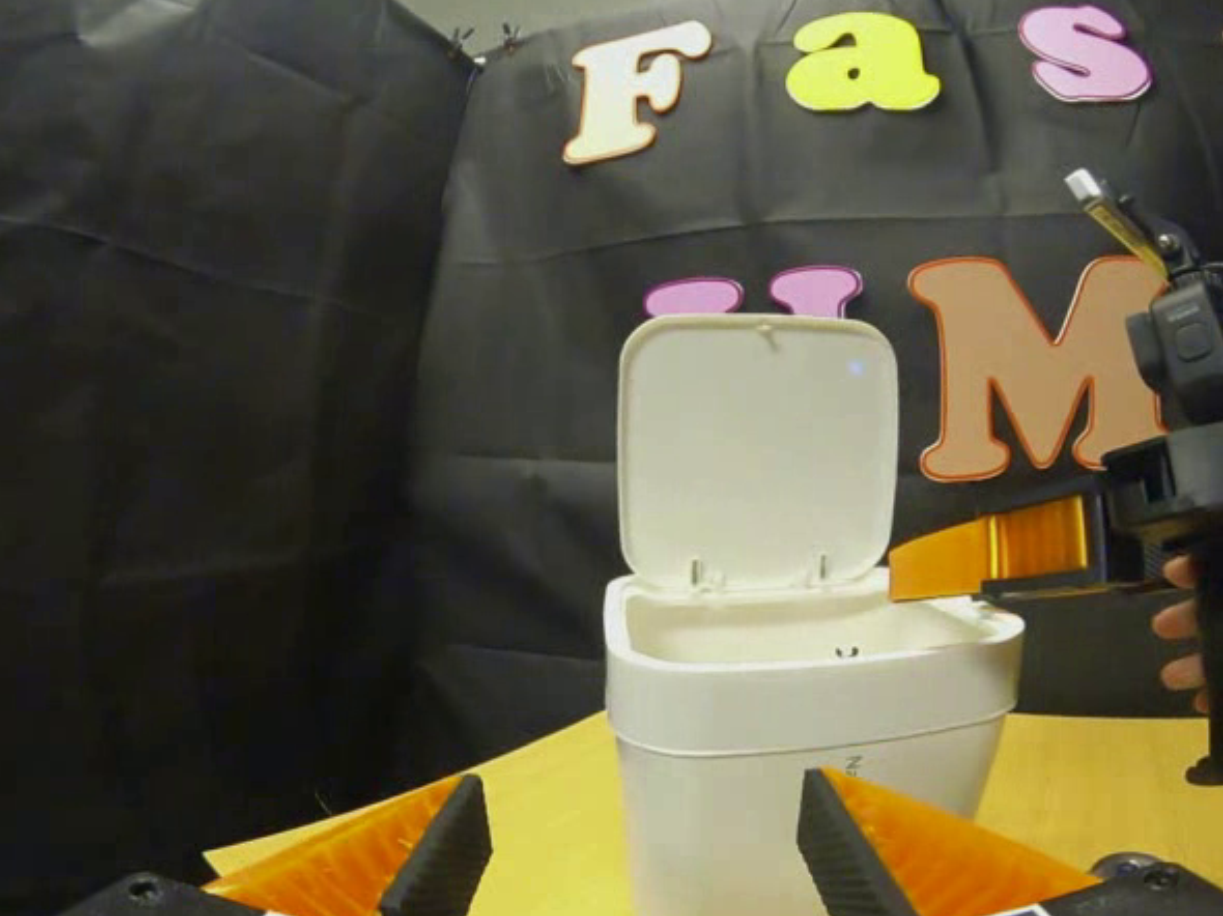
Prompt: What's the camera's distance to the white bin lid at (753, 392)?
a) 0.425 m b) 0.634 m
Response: a)

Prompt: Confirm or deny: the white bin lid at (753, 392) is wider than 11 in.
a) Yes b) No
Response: b)

